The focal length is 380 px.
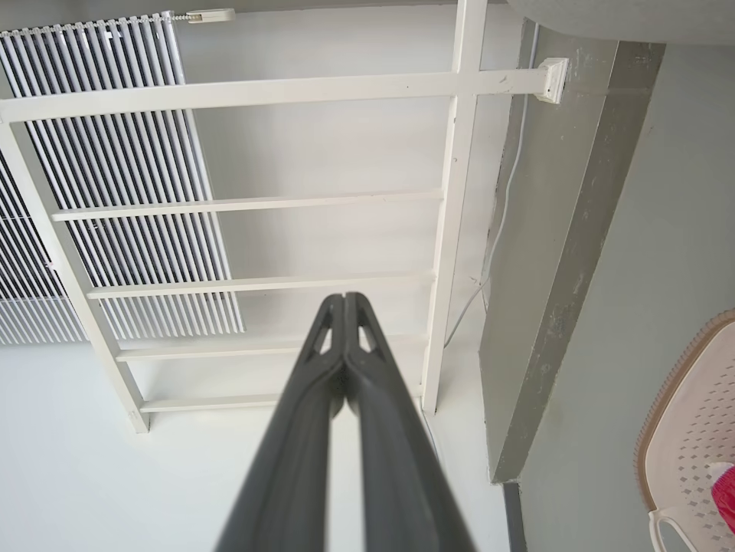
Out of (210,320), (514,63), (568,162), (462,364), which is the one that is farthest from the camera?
(462,364)

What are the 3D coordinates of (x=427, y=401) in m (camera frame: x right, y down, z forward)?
(0.166, 0.350, 1.068)

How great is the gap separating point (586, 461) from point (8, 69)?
4.620 ft

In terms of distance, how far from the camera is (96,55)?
679mm

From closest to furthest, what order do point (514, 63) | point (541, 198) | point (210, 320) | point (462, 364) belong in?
1. point (541, 198)
2. point (514, 63)
3. point (210, 320)
4. point (462, 364)

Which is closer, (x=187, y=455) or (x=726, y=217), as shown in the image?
(x=726, y=217)

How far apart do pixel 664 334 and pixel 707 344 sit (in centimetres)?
24.4

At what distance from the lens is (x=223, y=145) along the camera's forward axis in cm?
90.9

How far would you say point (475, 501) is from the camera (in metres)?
1.068

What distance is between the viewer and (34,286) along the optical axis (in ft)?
3.260

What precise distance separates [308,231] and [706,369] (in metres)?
0.856

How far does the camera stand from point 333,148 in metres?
0.941

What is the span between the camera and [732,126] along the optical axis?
461 mm

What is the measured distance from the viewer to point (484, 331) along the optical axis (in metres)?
1.086

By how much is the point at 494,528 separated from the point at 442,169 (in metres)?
0.992

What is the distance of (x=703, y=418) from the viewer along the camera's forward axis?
42.3 cm

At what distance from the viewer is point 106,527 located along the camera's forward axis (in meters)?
0.955

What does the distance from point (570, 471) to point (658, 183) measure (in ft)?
2.017

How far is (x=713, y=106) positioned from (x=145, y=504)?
143.9cm

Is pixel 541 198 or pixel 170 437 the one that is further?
pixel 170 437

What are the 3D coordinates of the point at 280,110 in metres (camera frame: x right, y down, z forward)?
(-0.209, -0.397, 0.884)

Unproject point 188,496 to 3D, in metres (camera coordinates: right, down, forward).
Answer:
(-0.498, 0.617, 0.996)

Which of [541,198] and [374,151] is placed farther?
[374,151]
